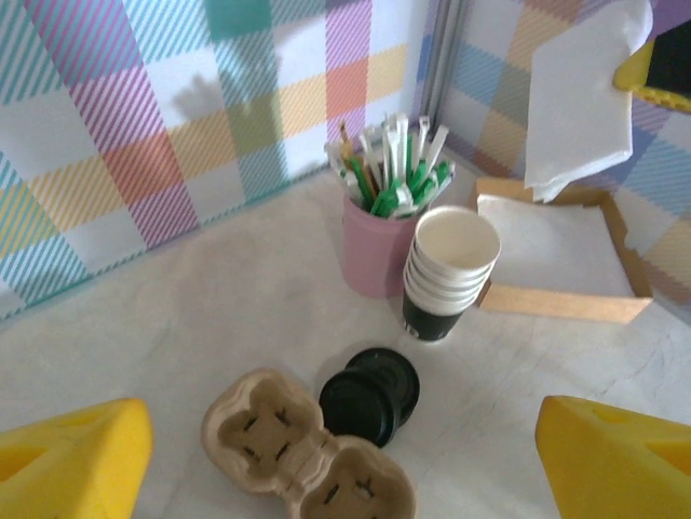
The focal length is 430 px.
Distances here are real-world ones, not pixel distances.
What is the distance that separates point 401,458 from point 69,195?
1.679 ft

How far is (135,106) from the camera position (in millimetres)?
513

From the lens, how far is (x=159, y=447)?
0.465 meters

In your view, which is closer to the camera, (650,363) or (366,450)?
(366,450)

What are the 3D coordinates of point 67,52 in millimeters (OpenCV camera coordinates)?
(-283, -217, 436)

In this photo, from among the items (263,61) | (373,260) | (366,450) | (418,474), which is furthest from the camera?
(263,61)

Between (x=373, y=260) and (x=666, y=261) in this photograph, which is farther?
(x=666, y=261)

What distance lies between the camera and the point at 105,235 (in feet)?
1.962

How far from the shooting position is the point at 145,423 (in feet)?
0.306

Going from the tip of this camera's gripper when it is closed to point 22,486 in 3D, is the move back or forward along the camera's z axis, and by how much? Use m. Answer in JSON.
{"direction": "back", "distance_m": 0.033}

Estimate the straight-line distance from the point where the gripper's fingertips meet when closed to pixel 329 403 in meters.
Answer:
0.377

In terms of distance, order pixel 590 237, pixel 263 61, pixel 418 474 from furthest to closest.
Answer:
pixel 590 237 → pixel 263 61 → pixel 418 474

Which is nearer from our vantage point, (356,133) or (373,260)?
(373,260)

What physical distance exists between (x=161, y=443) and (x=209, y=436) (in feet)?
0.321

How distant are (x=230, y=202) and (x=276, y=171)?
96 mm

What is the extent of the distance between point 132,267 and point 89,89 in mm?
253

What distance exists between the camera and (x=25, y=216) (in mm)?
513

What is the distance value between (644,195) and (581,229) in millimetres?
100

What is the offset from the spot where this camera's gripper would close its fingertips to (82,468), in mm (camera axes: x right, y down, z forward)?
(-44, 0, -22)

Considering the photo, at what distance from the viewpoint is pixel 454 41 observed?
29.52 inches

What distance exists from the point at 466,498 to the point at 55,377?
19.54 inches

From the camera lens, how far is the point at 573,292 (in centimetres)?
57.8

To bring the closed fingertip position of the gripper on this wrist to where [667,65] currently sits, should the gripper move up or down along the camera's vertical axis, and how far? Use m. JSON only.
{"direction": "up", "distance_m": 0.176}

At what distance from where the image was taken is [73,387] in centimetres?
50.5

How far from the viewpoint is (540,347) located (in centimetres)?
55.3

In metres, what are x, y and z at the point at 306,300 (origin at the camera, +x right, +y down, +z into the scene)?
(-0.046, 0.054, 0.592)

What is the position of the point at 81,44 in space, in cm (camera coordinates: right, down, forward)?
(-27.0, -22.6, 43.9)
